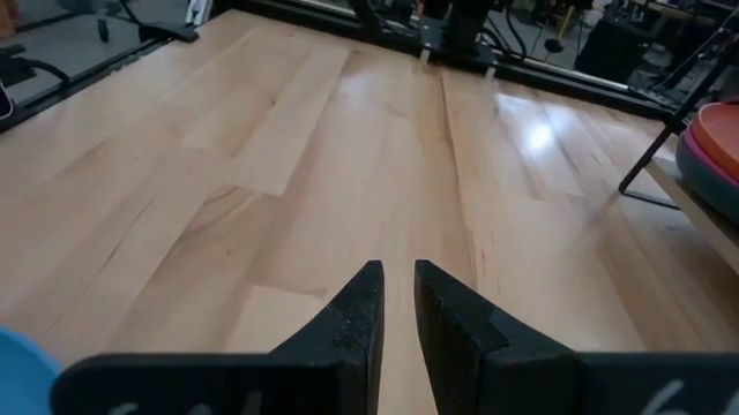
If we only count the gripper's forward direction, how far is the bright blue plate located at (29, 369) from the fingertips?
Roughly 0.6cm ahead of the tips.
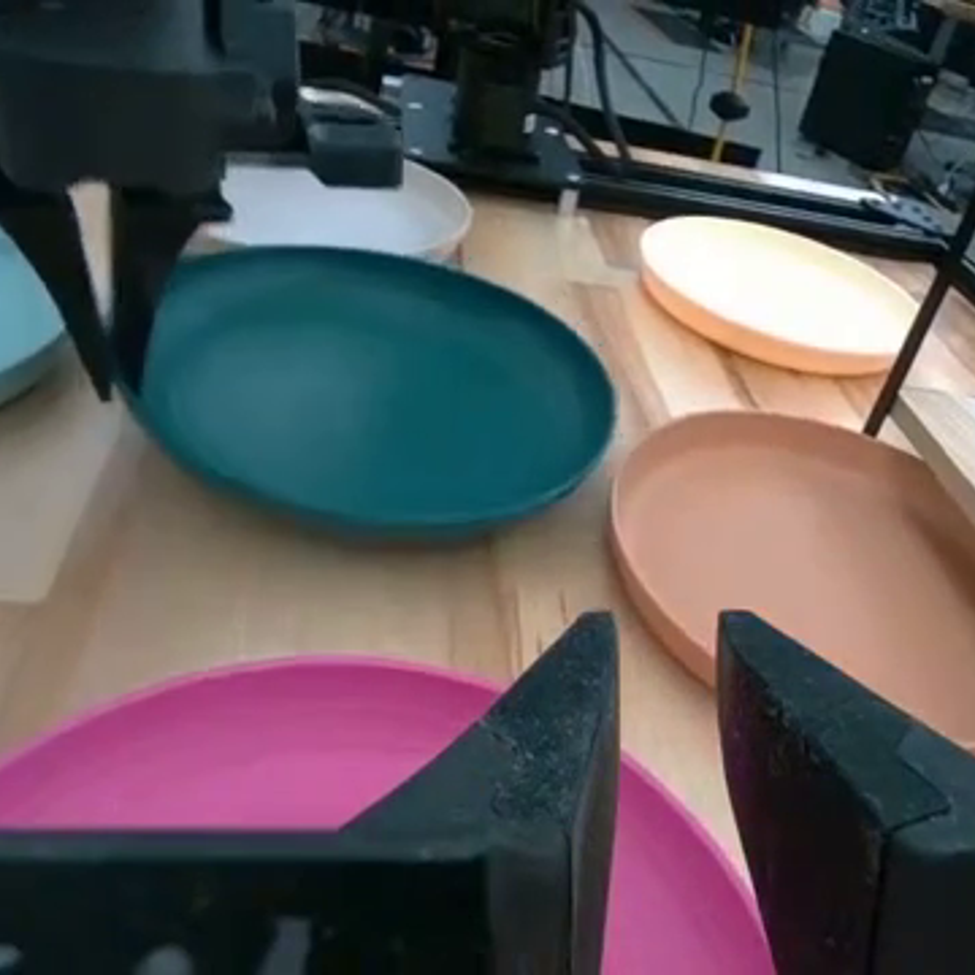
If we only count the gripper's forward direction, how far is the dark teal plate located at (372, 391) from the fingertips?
Roughly 27.4cm ahead of the tips.
